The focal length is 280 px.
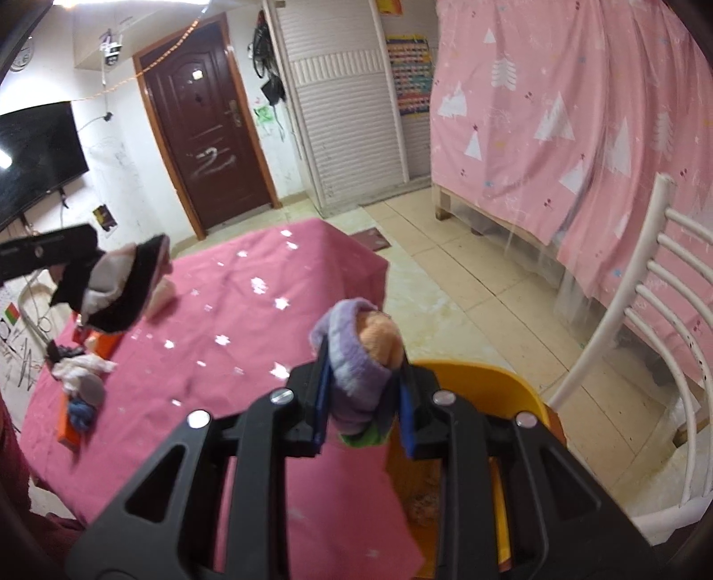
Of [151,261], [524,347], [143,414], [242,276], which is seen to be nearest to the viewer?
[151,261]

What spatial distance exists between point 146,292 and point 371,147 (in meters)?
2.062

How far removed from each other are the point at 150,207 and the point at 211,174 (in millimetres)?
677

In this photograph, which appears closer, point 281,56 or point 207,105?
point 281,56

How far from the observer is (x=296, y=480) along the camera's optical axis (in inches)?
4.69

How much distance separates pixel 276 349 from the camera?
198mm

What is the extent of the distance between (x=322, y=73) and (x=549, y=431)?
202.8 centimetres

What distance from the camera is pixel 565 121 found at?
28.10 inches

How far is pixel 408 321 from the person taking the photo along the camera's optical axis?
1172 millimetres

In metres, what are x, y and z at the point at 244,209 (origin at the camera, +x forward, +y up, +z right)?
(2.417, 0.692, -1.122)

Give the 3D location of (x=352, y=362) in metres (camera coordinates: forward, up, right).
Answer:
(0.088, -0.027, -0.003)

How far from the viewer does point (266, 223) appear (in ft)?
7.476

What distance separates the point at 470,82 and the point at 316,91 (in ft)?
3.348

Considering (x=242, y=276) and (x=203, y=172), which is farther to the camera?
(x=203, y=172)

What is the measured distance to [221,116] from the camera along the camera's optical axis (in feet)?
6.094

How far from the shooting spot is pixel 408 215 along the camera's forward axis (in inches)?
74.46

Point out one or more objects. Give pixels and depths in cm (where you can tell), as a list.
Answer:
- white chair (666,359)
- yellow bin (481,379): 27.3 cm
- orange tuft (380,338): 9.1 cm
- white crumpled tissue (83,368)

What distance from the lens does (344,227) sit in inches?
75.69
